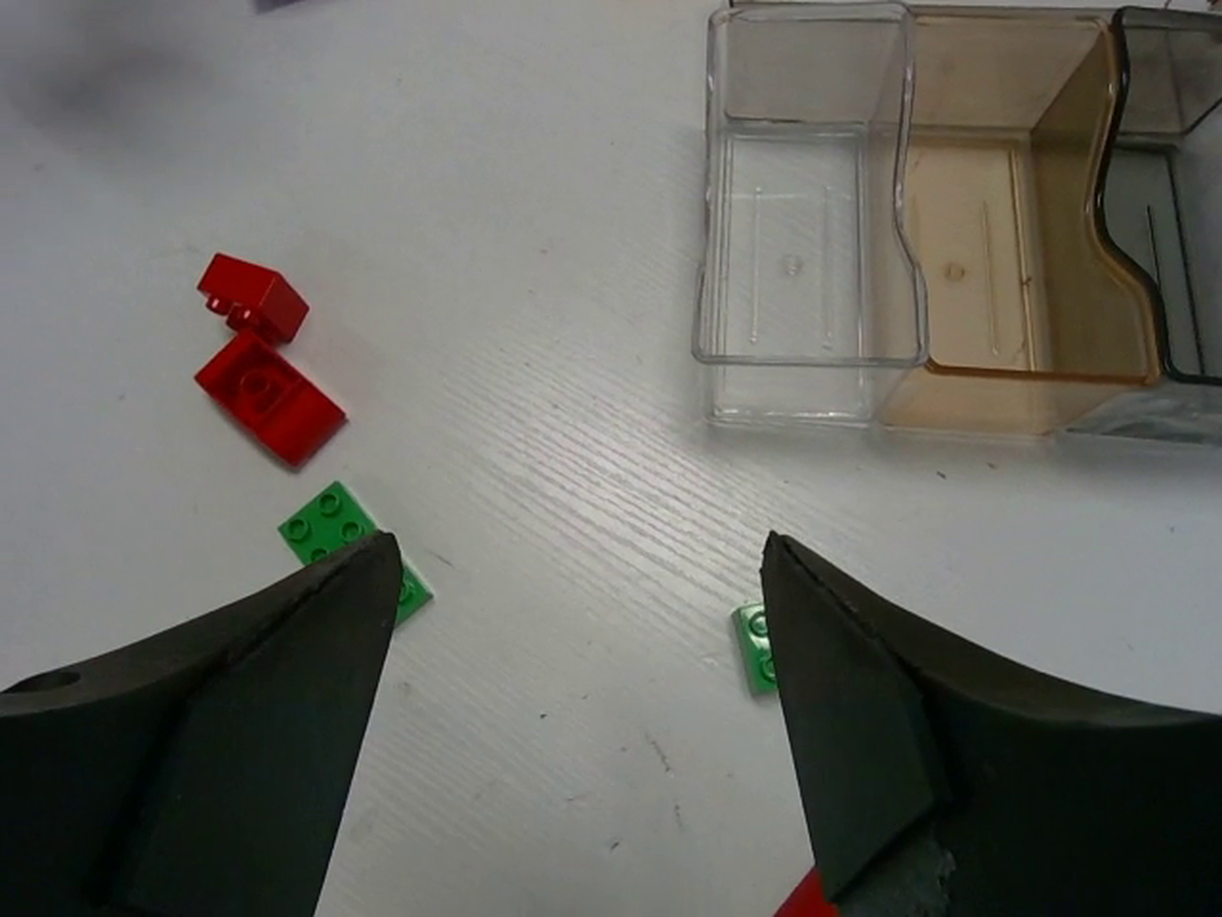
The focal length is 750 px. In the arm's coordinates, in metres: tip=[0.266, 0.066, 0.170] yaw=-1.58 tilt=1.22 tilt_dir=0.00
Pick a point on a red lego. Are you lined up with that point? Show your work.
Red lego: pixel (249, 377)
Going straight down, the gripper lands at: (608, 641)
Offset right in the picture ≈ -0.153 m
Offset up in the picture ≈ 0.107 m
Picture right, in the arm's axes = (cos(yaw), sin(yaw)) = (cos(-1.58), sin(-1.58)) = (-0.009, -1.000)
Picture up, in the arm's axes = (-sin(yaw), cos(yaw)) = (1.000, -0.009)
Move = offset right · picture right + offset up · picture up = -0.153 · (-0.009, -1.000) + 0.107 · (1.000, -0.009) = (0.108, 0.152) m
Target = tip + move = (0.266, 0.066) + (0.108, 0.152) = (0.374, 0.218) m
Distance to move = √(0.108² + 0.152²) = 0.186 m
Lined up (within 0.02 m)? 0.186 ≥ 0.02, so no
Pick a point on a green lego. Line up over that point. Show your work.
Green lego: pixel (749, 619)
Going straight down, the gripper lands at: (608, 641)
Offset right in the picture ≈ 0.056 m
Offset up in the picture ≈ 0.008 m
Picture right, in the arm's axes = (cos(yaw), sin(yaw)) = (cos(-1.58), sin(-1.58)) = (-0.009, -1.000)
Picture up, in the arm's axes = (-sin(yaw), cos(yaw)) = (1.000, -0.009)
Move = offset right · picture right + offset up · picture up = 0.056 · (-0.009, -1.000) + 0.008 · (1.000, -0.009) = (0.007, -0.056) m
Target = tip + move = (0.266, 0.066) + (0.007, -0.056) = (0.273, 0.010) m
Distance to move = √(0.007² + (-0.056)²) = 0.056 m
Already lined up (within 0.02 m)? 0.056 ≥ 0.02, so no
